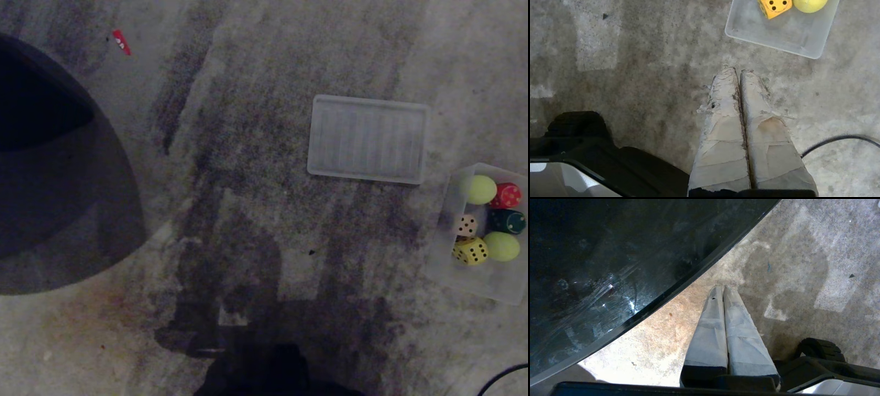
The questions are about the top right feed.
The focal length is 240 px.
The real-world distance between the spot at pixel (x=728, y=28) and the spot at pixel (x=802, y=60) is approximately seventeen centimetres.
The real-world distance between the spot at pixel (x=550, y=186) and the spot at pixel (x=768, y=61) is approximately forty-four centimetres.
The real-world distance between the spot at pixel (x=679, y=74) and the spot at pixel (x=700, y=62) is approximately five centimetres.
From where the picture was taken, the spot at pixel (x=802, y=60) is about forty-nine centimetres away.
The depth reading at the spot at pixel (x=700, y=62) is fifty-two centimetres.
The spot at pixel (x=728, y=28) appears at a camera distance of forty-nine centimetres.
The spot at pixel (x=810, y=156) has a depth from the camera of fifty-five centimetres.
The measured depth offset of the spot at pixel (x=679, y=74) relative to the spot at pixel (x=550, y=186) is seventeen centimetres.
